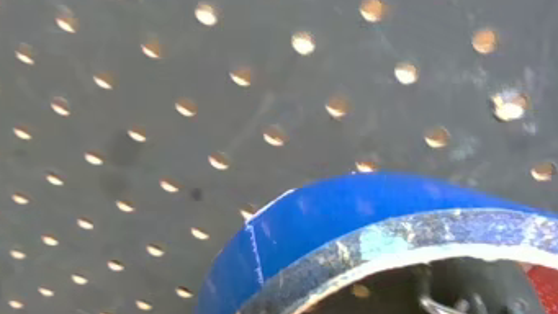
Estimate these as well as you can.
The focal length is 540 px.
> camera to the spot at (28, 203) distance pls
Approximately 7.2 in
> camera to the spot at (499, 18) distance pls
Approximately 5.6 in
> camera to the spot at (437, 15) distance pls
Approximately 5.5 in
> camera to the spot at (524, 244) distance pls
Approximately 2.9 in
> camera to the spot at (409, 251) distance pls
Approximately 2.9 in
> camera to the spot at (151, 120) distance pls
Approximately 6.4 in
